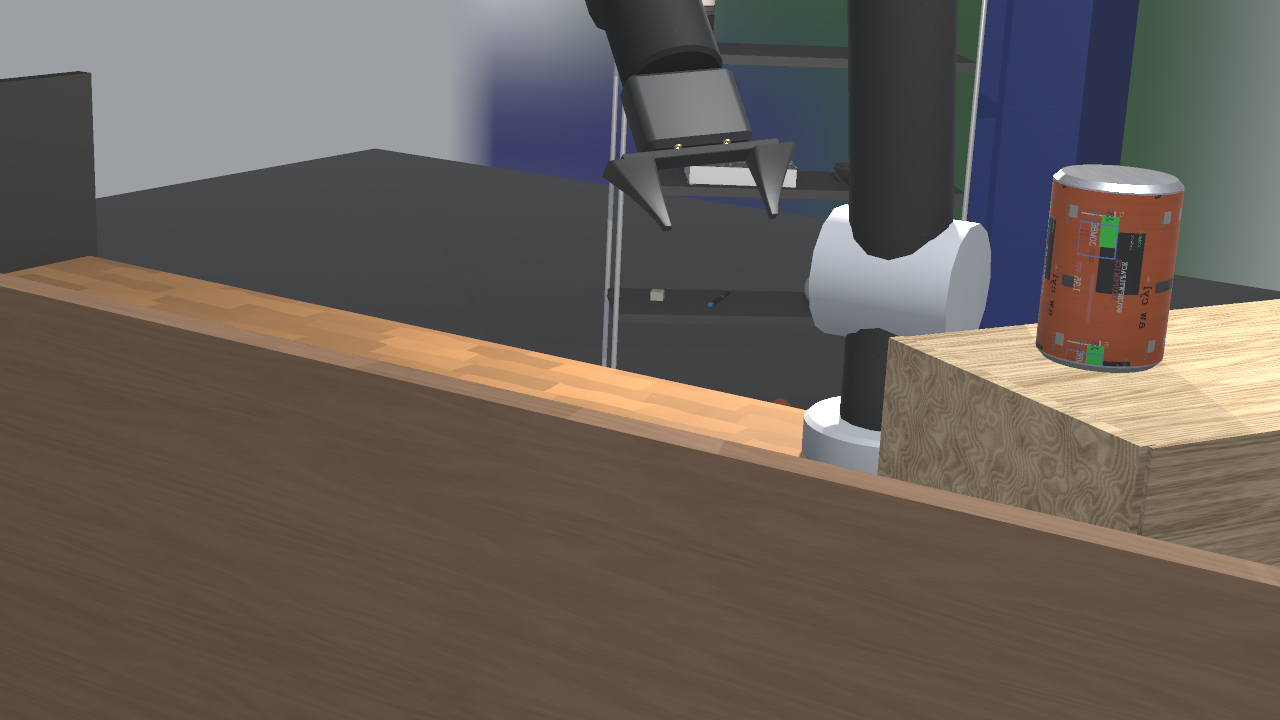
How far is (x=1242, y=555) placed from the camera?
98.7 centimetres

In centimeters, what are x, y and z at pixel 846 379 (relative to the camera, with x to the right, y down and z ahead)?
(16.8, 1.6, 150.8)

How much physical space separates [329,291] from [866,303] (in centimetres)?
377.2

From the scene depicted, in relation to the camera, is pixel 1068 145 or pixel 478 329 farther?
pixel 478 329

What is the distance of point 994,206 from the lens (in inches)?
147.43

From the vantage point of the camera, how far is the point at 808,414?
5.019 ft

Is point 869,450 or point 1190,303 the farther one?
point 1190,303

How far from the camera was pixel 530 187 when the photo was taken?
6704mm

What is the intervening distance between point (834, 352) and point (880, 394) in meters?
3.241

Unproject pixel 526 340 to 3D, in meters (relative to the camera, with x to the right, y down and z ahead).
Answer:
(-0.288, -0.049, 4.688)

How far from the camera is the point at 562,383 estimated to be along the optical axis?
1.704 meters

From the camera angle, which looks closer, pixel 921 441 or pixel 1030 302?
pixel 921 441

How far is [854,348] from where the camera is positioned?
1.493 m

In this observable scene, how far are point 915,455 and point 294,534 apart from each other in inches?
14.87

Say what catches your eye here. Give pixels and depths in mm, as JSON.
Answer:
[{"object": "can", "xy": [1109, 267], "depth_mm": 1048}]

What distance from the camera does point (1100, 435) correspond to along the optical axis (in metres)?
0.961

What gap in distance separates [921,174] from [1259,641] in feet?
2.496

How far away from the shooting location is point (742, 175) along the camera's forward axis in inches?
122.96
